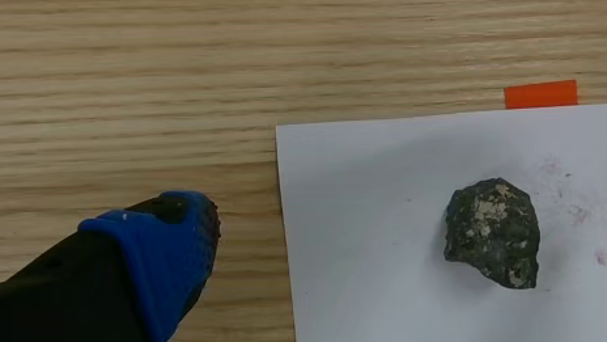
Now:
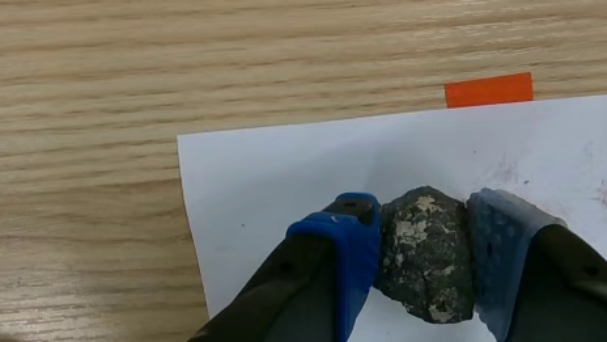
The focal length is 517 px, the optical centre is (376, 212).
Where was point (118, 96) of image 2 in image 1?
[229, 88]
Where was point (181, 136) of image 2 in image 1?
[281, 126]
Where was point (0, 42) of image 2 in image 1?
[134, 40]
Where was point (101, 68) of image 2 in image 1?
[217, 64]
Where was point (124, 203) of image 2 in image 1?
[227, 181]
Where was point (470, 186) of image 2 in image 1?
[521, 175]
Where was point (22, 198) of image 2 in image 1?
[139, 174]
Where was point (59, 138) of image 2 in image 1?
[176, 123]
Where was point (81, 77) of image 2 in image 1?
[199, 72]
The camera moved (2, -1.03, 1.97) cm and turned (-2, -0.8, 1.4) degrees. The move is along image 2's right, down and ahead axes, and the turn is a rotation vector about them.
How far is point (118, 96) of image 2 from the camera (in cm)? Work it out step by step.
Match in image 1: (229, 88)
Lens distortion: small
With the camera's turn undone = (229, 88) rotated by (2, 0.8, -1.4) degrees = (232, 73)
Shift in x = 232 - 118 = 114 px
Pixels from centre = 232 - 376 = -144 px
Depth = (focal length * move right - pixels from centre * move ahead) / shift = (517 * 2 - (-144) * 1.97) / 114 = (1034 - (-283.68)) / 114 = 1317.68 / 114 = 11.6 cm
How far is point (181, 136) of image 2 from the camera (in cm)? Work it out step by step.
Match in image 1: (281, 126)
Lens distortion: small
With the camera's turn undone = (281, 126) rotated by (2, 0.8, -1.4) degrees = (286, 110)
Shift in x = 286 - 181 = 105 px
Pixels from centre = 286 - 376 = -90 px
Depth = (focal length * move right - pixels from centre * move ahead) / shift = (517 * 2 - (-90) * 1.97) / 105 = (1034 - (-177.3)) / 105 = 1211.3 / 105 = 11.5 cm
